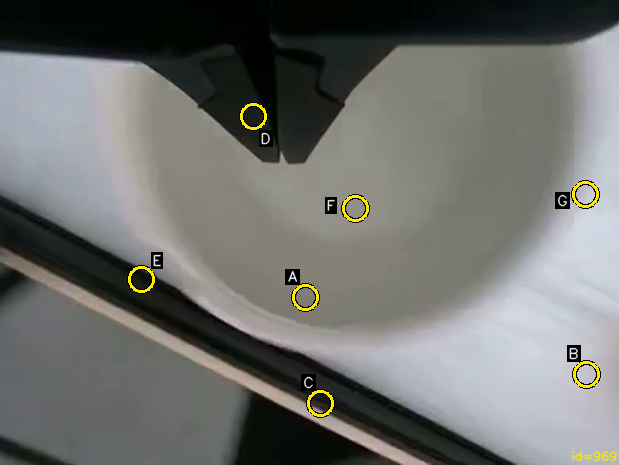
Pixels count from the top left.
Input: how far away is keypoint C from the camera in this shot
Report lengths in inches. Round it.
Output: 13
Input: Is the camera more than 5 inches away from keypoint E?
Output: yes
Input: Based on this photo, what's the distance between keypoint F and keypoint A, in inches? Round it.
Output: 2
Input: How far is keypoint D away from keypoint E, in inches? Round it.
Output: 10
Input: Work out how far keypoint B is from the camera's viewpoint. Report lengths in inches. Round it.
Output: 13
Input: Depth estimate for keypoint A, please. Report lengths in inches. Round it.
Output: 9
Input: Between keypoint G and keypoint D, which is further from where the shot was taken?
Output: keypoint G
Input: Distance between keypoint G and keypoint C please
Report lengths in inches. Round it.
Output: 9
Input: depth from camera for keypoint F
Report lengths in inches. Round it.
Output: 10
